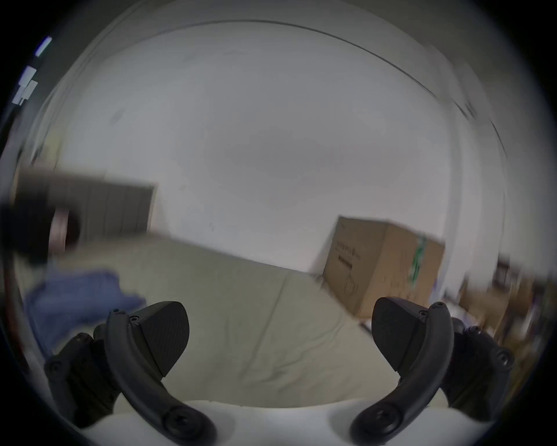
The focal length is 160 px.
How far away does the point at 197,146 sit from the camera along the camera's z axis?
44.81 inches

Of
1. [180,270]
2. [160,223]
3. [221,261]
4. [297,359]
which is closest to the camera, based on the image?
[297,359]

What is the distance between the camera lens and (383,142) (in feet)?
3.788

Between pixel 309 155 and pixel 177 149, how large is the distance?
3.571 ft

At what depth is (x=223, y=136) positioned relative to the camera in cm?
114.0

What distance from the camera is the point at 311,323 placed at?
1.876ft

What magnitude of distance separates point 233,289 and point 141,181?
51.27 inches

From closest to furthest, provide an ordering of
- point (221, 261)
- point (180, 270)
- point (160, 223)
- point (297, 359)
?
1. point (297, 359)
2. point (180, 270)
3. point (221, 261)
4. point (160, 223)

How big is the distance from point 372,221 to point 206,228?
43.78 inches

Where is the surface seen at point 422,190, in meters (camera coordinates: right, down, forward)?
(1.405, -0.316, 1.186)

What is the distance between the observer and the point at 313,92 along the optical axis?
3.685 ft

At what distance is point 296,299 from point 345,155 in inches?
43.10

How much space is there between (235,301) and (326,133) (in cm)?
129.4

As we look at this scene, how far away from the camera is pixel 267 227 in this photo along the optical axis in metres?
1.199

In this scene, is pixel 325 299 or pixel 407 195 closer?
pixel 325 299

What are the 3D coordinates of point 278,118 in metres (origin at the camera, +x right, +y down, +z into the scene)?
(-0.002, -0.834, 1.139)

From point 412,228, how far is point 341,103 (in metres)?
1.298

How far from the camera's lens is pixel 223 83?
3.604 ft

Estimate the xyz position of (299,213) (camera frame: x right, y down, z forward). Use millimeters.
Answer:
(158, -74, 1201)

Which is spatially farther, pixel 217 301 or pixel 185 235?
pixel 185 235

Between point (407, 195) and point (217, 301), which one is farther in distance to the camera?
point (407, 195)

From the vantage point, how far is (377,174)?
117.9 cm

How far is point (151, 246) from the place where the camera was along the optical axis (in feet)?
2.901
